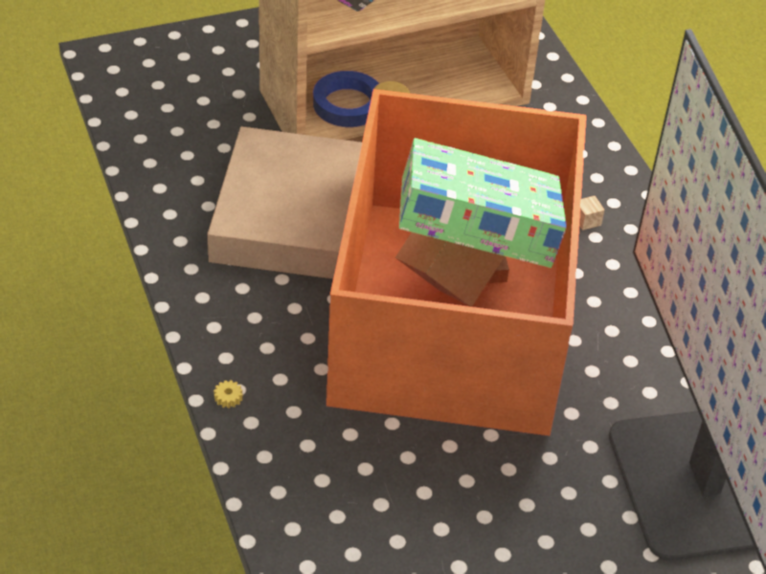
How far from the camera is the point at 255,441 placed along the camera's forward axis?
6.710 feet

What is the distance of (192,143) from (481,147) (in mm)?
477

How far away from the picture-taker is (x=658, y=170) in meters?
2.02

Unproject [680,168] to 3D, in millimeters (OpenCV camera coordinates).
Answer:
(368, -146, 1936)

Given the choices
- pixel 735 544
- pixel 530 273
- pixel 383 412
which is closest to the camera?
pixel 735 544

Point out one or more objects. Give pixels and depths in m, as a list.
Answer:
- cube (590, 213): 2.325 m
- box (482, 203): 1.980 m

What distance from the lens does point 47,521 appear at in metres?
2.88

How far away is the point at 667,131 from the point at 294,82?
2.035 ft

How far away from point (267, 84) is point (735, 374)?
978 millimetres

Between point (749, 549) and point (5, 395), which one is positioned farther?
point (5, 395)

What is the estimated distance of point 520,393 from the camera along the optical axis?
2.02 m

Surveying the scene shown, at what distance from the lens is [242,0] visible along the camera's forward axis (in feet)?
13.07

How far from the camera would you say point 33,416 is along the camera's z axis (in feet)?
9.98

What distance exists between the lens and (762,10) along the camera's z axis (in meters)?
4.07

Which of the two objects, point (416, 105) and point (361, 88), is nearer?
point (416, 105)

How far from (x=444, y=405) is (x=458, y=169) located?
0.31m

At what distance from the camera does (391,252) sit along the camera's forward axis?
7.515 feet

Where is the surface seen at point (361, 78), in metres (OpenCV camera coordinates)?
(-0.034, -0.333, 2.503)
